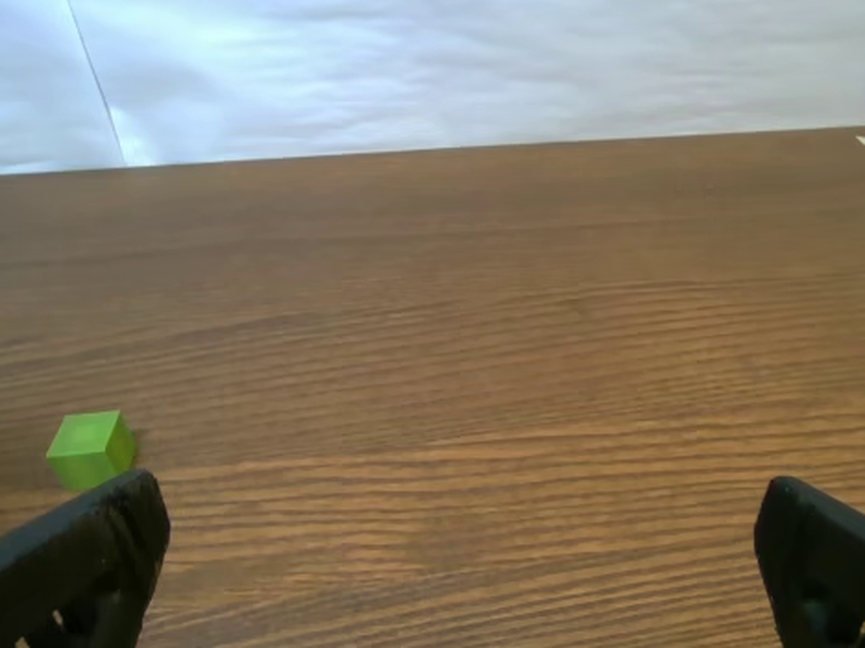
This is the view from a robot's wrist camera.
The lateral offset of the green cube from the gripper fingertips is 176mm left.
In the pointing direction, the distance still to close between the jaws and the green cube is 146mm.
